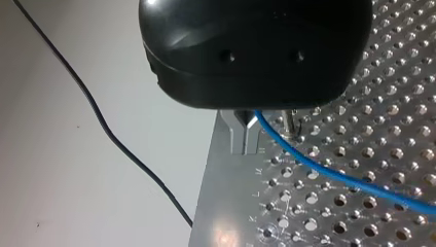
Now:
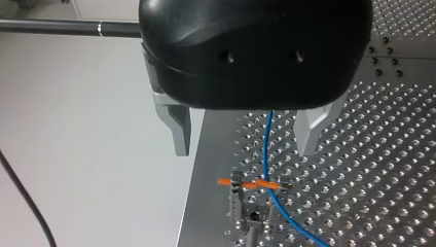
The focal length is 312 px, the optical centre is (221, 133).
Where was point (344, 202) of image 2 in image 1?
[412, 47]
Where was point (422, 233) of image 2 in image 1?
out of view
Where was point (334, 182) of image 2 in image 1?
[400, 28]
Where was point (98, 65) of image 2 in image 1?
out of view
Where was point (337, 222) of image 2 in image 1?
[401, 69]
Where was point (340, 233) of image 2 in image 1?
[405, 80]
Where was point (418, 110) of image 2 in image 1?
out of view
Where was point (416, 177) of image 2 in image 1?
out of view
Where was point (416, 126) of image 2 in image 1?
out of view
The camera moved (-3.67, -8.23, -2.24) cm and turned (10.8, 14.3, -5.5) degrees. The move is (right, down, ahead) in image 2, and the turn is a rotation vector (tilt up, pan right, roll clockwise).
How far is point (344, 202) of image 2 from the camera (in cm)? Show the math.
Same point in image 1: (412, 47)
Lens distortion: small
Without the rotation = (412, 47) rotated by (-10.8, -14.3, 5.5) degrees = (318, 126)
Disparity in y = 126 - 202 = -76 px
Pixels from centre = 126 - 133 = -7 px
Depth = (focal length * move down - pixels from centre * move ahead) / disparity = (312 * (-8.23) - (-7) * (-2.24)) / (-76) = (-2567.76 - 15.68) / (-76) = -2583.44 / (-76) = 34.0 cm
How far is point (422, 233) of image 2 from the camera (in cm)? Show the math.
Same point in image 1: out of view, so can't triangulate
Depth ~ 31.8 cm
